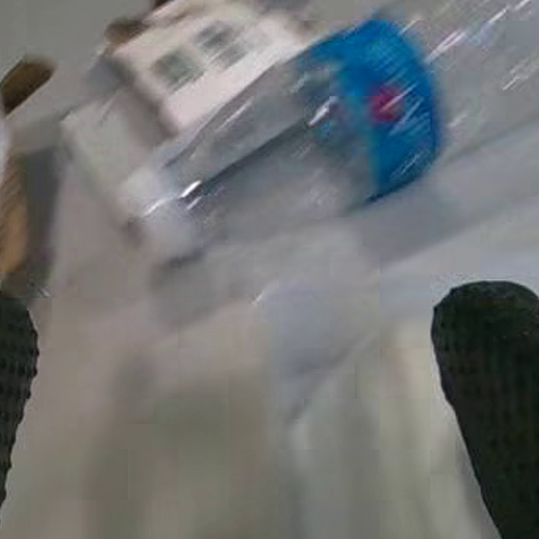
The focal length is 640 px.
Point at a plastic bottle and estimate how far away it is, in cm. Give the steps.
Position in the image: (490, 44)
Opposite edges: (349, 31), (421, 171)
Size in pixels = sqrt((421 - 349)^2 + (171 - 31)^2) = 157 px
Actual size: about 4.5 cm
Depth = focal length * actual size / size in pixels = 640 * 4.5 / 157 = 18.3 cm
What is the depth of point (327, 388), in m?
0.16
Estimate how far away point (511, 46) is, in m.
0.19
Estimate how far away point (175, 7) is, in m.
0.29
